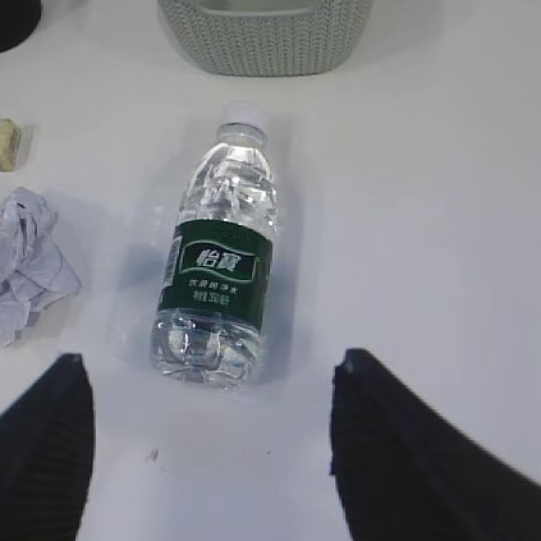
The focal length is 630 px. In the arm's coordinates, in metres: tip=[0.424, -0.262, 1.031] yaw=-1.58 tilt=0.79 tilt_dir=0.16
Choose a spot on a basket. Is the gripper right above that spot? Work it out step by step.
Basket: at (250, 15)
Going straight down, the gripper lands at: (273, 434)
Gap right in the picture: about -0.001 m
Gap up in the picture: about 0.242 m
Picture right, in the arm's axes = (cos(yaw), sin(yaw)) = (cos(-1.58), sin(-1.58)) = (-0.009, -1.000)
Picture up, in the arm's axes = (-sin(yaw), cos(yaw)) = (1.000, -0.009)
Move = gap right * picture right + gap up * picture up = -0.001 * (-0.009, -1.000) + 0.242 * (1.000, -0.009) = (0.242, -0.001) m
Goal = tip + move = (0.424, -0.262) + (0.242, -0.001) = (0.666, -0.263) m
Length of the move = sqrt(0.242^2 + (-0.001)^2) = 0.242 m
Lined up (within 0.02 m)? 0.242 >= 0.02, so no
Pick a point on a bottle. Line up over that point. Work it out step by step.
Bottle: at (206, 342)
Going straight down, the gripper lands at: (273, 434)
Gap right in the picture: about -0.031 m
Gap up in the picture: about 0.044 m
Picture right, in the arm's axes = (cos(yaw), sin(yaw)) = (cos(-1.58), sin(-1.58)) = (-0.009, -1.000)
Picture up, in the arm's axes = (-sin(yaw), cos(yaw)) = (1.000, -0.009)
Move = gap right * picture right + gap up * picture up = -0.031 * (-0.009, -1.000) + 0.044 * (1.000, -0.009) = (0.044, 0.031) m
Goal = tip + move = (0.424, -0.262) + (0.044, 0.031) = (0.468, -0.231) m
Length of the move = sqrt(0.044^2 + 0.031^2) = 0.054 m
Lined up before the move (within 0.02 m)? 0.054 >= 0.02, so no
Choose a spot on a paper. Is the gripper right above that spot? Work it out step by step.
Paper: at (13, 271)
Going straight down, the gripper lands at: (273, 434)
Gap right in the picture: about -0.149 m
Gap up in the picture: about 0.094 m
Picture right, in the arm's axes = (cos(yaw), sin(yaw)) = (cos(-1.58), sin(-1.58)) = (-0.009, -1.000)
Picture up, in the arm's axes = (-sin(yaw), cos(yaw)) = (1.000, -0.009)
Move = gap right * picture right + gap up * picture up = -0.149 * (-0.009, -1.000) + 0.094 * (1.000, -0.009) = (0.095, 0.148) m
Goal = tip + move = (0.424, -0.262) + (0.095, 0.148) = (0.519, -0.114) m
Length of the move = sqrt(0.095^2 + 0.148^2) = 0.176 m
Lined up (within 0.02 m)? 0.176 >= 0.02, so no
